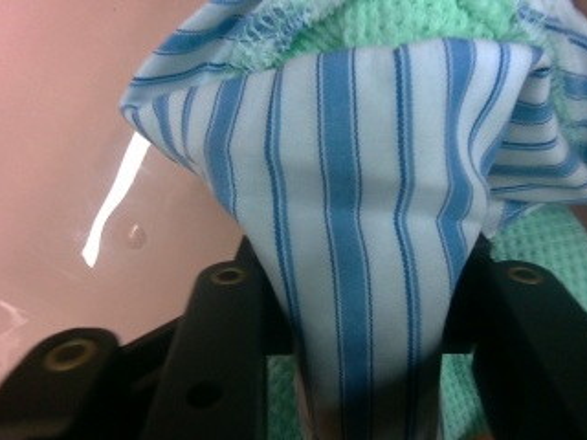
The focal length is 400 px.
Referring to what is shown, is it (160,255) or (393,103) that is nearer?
(393,103)

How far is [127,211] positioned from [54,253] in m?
0.027

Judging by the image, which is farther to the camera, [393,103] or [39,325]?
[39,325]

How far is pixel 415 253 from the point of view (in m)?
0.070

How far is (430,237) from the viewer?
0.231 ft

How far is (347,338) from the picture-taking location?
0.074m

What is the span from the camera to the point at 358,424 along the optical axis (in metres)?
0.077

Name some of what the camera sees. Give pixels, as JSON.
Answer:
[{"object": "green waffle-knit cloth", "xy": [569, 248]}]

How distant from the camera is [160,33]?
0.115 metres

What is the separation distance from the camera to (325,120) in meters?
0.068

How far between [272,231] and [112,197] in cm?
7.1

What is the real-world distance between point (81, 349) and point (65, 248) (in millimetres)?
75

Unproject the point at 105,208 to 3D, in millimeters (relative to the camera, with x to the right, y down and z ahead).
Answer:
(-57, -4, 125)

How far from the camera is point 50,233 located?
127 millimetres

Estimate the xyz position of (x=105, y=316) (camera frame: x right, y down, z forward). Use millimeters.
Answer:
(-59, 31, 131)

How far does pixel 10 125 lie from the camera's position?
12.2 cm

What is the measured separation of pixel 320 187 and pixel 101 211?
0.273 feet
